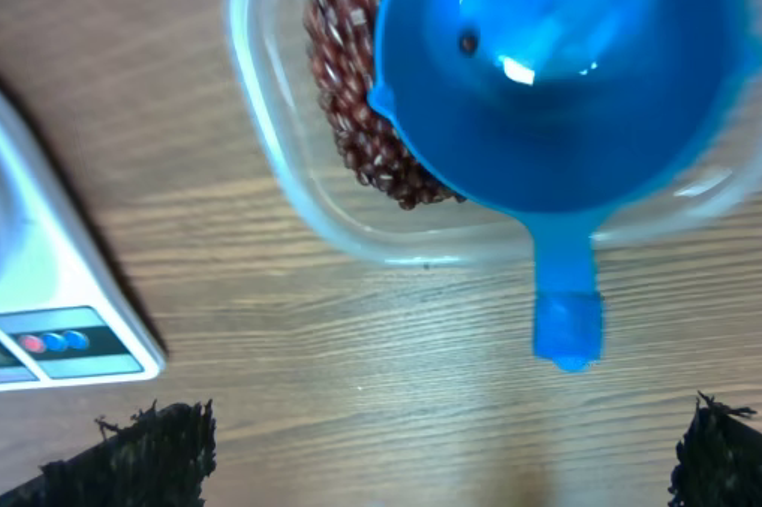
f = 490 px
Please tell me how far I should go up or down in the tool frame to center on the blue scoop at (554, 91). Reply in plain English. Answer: Move the gripper 52 millimeters up.
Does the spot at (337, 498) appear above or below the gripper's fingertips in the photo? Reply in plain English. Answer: In the photo, the spot at (337, 498) is below the gripper's fingertips.
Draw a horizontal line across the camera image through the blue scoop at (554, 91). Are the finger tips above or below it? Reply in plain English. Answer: In the camera image, the finger tips are below the blue scoop at (554, 91).
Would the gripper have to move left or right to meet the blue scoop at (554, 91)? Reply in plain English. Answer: I'd say right.
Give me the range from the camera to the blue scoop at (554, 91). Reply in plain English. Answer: 174 millimeters or so.
